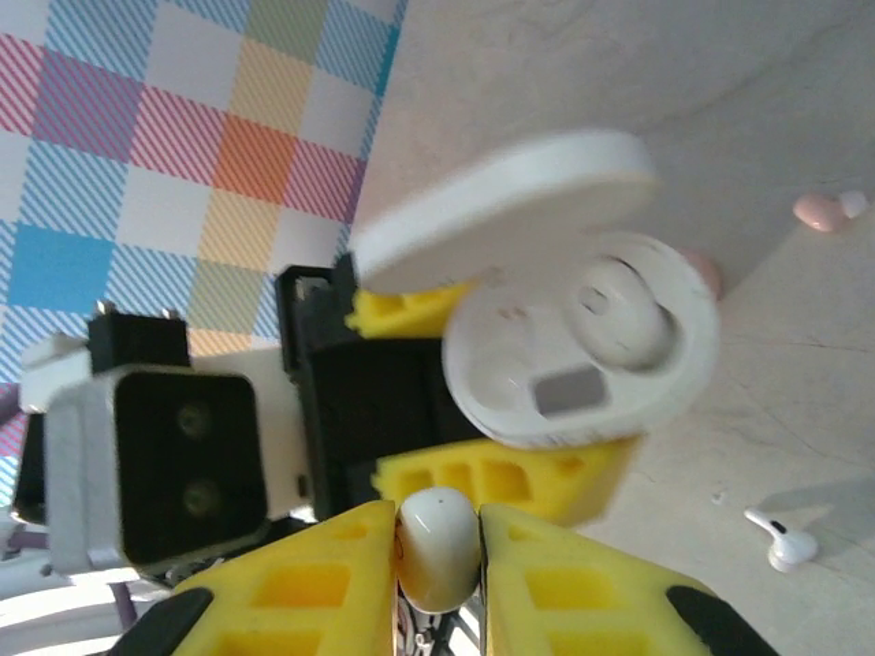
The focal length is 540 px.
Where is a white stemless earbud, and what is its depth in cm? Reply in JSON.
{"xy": [435, 522], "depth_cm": 8.1}
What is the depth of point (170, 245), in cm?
62.7
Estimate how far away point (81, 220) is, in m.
0.57
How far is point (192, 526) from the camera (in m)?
0.12
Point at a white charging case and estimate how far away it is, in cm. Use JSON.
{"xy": [514, 226], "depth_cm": 9.0}
